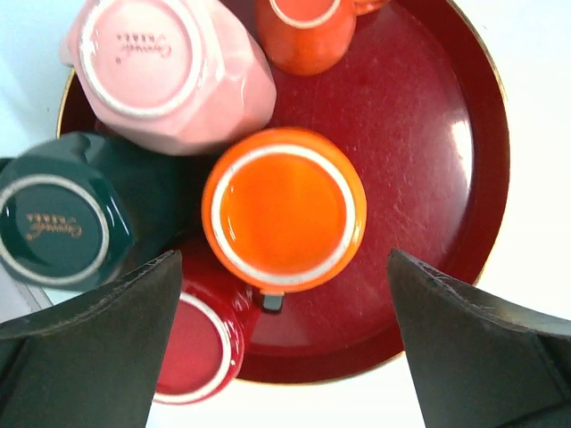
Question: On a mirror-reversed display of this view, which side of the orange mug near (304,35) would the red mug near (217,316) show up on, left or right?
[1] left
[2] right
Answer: 2

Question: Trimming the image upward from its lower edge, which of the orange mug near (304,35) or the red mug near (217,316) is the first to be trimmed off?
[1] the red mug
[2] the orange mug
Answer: 1

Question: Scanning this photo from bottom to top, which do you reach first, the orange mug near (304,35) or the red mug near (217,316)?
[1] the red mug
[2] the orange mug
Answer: 1

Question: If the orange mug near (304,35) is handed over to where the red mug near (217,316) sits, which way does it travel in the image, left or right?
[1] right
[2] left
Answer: 2

